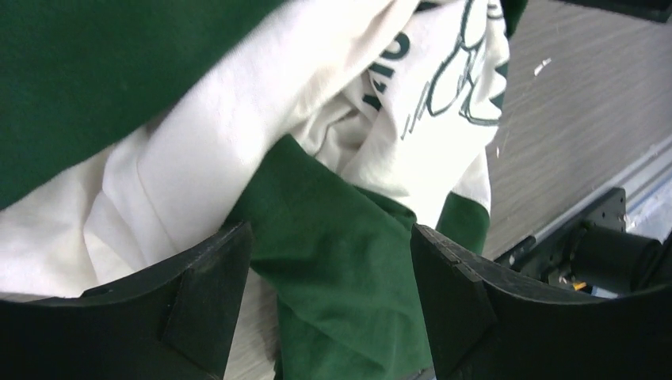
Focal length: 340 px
> need to line the fingers up with the green cloth at column 70, row 87, which way, left or right?
a. left b. right
a
> How far should the end effector advance along its axis to be level with the green cloth at column 70, row 87?
a. 16mm b. 33mm
b
